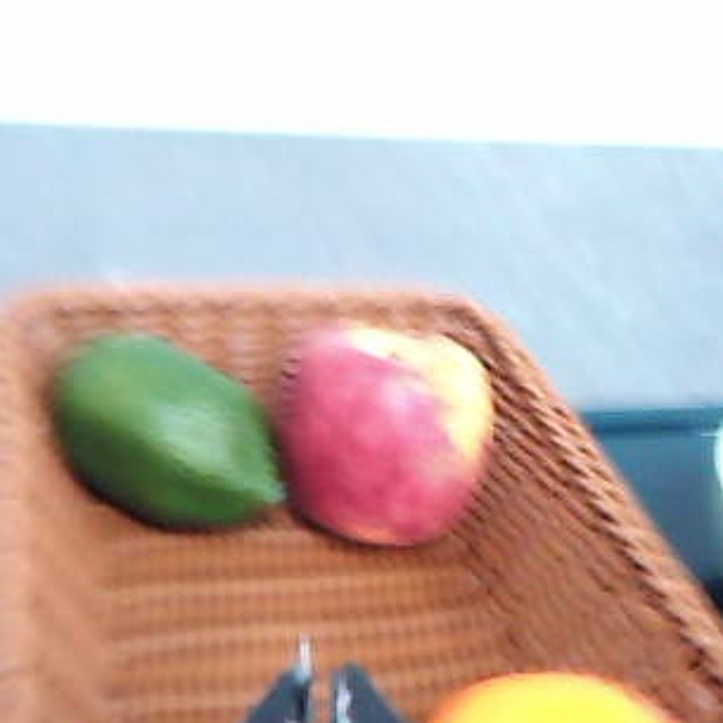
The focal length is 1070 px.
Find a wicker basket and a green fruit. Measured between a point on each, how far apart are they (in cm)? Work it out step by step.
Wicker basket: pixel (129, 638), depth ≈ 33.3 cm
Green fruit: pixel (162, 432), depth ≈ 34.4 cm
Difference across the image ≈ 6.5 cm
Depth difference = 34.4 − 33.3 = 1.1 cm
Straight-line distance = √(difference across the image² + depth difference²) = √(6.5² + 1.1²) = 6.6 cm
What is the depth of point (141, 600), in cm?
34.7
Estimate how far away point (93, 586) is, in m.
0.338
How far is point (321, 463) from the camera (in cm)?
34.9
